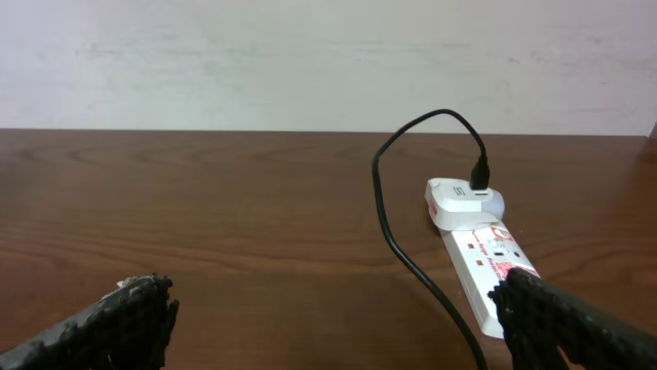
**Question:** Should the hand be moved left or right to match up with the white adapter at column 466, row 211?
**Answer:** right

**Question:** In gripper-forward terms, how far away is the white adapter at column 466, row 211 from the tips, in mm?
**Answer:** approximately 217 millimetres

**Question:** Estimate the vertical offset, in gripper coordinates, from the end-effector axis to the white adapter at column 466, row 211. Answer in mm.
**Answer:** down by 90 millimetres

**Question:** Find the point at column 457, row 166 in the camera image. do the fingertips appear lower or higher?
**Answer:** lower

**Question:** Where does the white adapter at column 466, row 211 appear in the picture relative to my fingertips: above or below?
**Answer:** above

